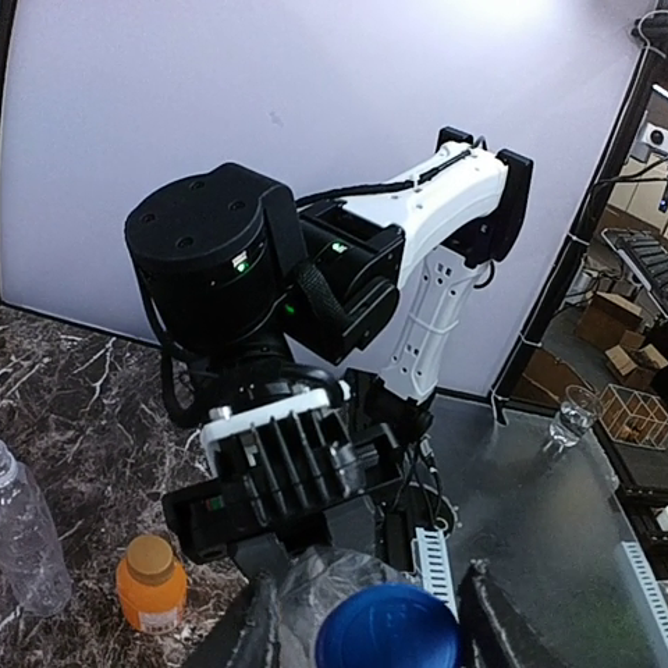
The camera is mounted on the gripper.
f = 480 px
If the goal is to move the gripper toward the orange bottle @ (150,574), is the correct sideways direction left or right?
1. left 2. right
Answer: 1
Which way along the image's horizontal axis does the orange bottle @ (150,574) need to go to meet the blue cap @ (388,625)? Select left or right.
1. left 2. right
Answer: 2
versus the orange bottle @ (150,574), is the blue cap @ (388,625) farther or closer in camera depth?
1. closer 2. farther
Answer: 1
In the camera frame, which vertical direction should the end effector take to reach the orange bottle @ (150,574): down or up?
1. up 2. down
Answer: 2
